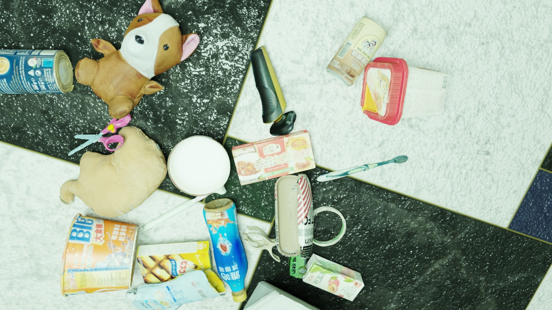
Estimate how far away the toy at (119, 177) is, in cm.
73.3
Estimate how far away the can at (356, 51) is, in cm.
72.0
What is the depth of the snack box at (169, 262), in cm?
79.6
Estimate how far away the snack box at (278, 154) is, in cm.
77.5
